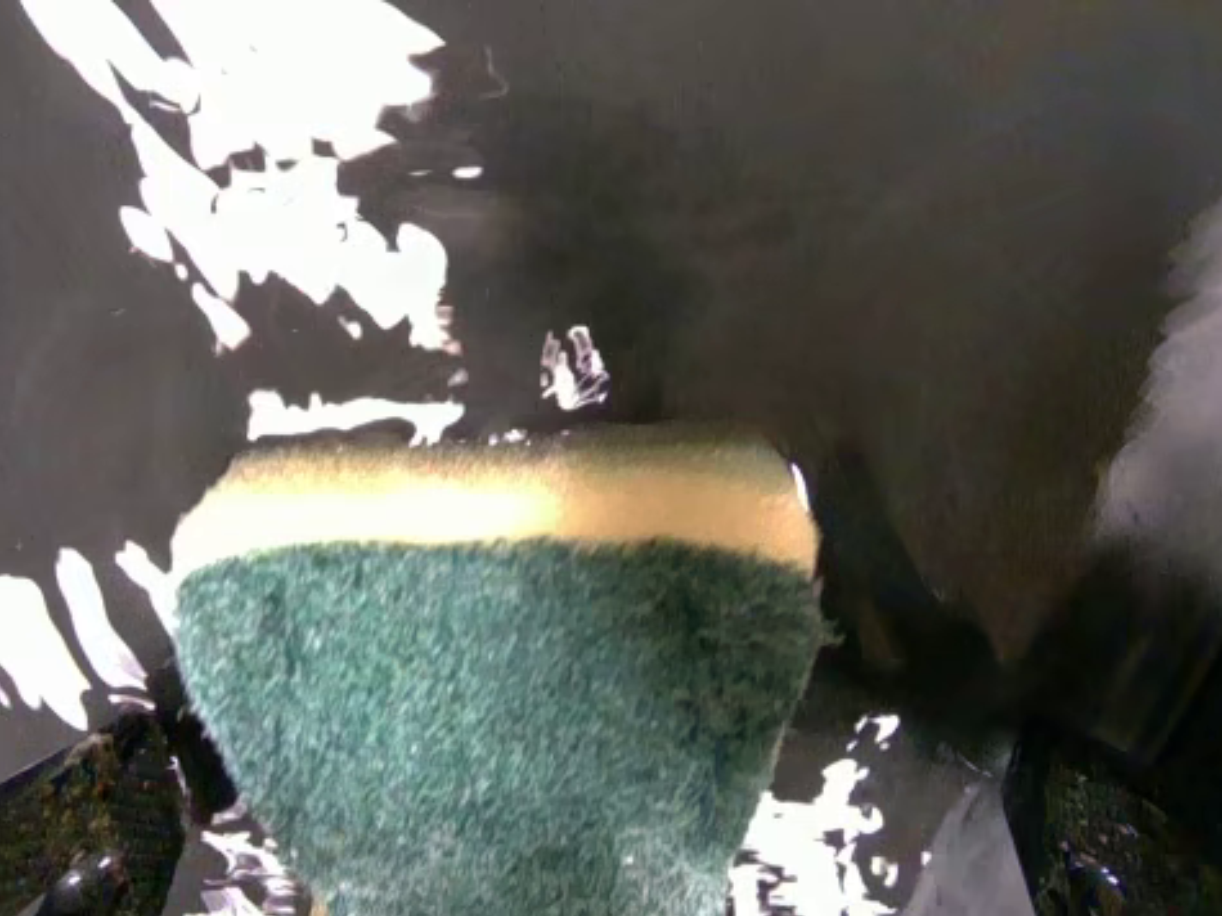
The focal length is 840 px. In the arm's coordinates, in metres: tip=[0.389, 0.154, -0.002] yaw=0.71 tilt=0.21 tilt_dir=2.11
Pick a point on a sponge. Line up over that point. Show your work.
Sponge: at (497, 634)
Where the gripper would land: (584, 762)
Gap right in the image: about -0.007 m
Gap up in the image: about 0.024 m
Image right, in the arm's axes = (cos(yaw), sin(yaw)) = (cos(0.71), sin(0.71)) = (0.758, 0.652)
Image up, in the arm's axes = (-sin(yaw), cos(yaw)) = (-0.652, 0.758)
Move = gap right * image right + gap up * image up = -0.007 * (0.758, 0.652) + 0.024 * (-0.652, 0.758) = (-0.021, 0.014) m
Target = tip + move = (0.389, 0.154) + (-0.021, 0.014) = (0.368, 0.168) m
Length of the move = sqrt((-0.021)^2 + 0.014^2) = 0.025 m
Lined up to begin with (within 0.02 m)? 0.025 >= 0.02, so no
